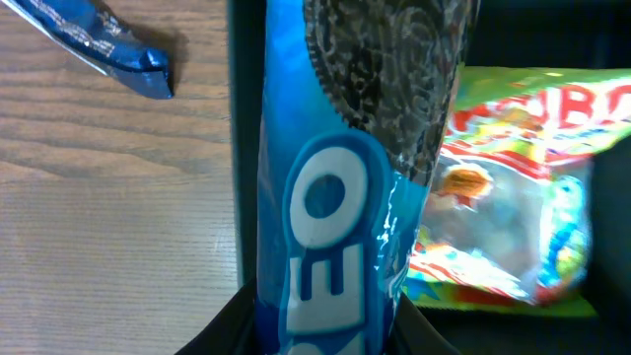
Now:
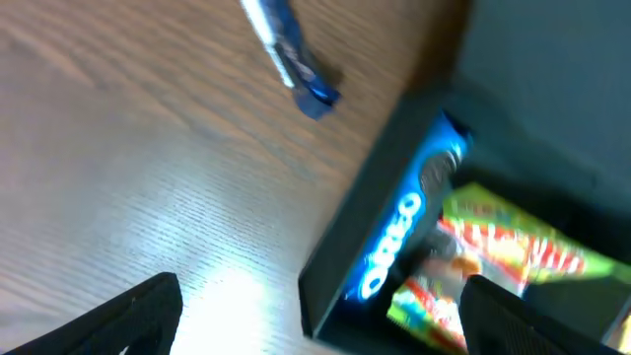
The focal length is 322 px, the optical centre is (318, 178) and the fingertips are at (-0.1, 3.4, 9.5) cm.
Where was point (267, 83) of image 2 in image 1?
[100, 86]
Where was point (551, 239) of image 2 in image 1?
[562, 85]
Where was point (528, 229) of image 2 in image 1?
[504, 90]
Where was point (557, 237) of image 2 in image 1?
[570, 77]
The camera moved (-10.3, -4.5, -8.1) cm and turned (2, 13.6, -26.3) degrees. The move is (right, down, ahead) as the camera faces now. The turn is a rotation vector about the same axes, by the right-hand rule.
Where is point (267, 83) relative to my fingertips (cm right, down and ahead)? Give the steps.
Same point in image 1: (100, 86)
Lens distortion: small
Without the rotation = (100, 86) rotated by (-2, -13.6, 26.3) degrees = (53, -41)
Disparity in x = 53 − 267 = -214 px
Pixels from centre = 53 − 318 = -265 px
Depth = (focal length × move right − pixels from centre × move ahead) ÷ disparity = (322 × (-10.3) − (-265) × (-8.1)) ÷ (-214) = (-3316.6 − 2146.5) ÷ (-214) = -5463.1 ÷ (-214) = 25.5 cm
Right of the camera = (x − centre x) × depth ÷ focal length = (267 − 318) × 25.5 ÷ 322 = -4.0 cm
Down from the camera = (y − centre y) × depth ÷ focal length = (83 − 178) × 25.5 ÷ 322 = -7.5 cm
Offset = (right, down, depth) − fingertips = (-4.0, -7.5, 25.5) − (-0.1, 3.4, 9.5) = (-3.9, -10.9, 16.0) cm
Would closing now pinch that exact spot? no
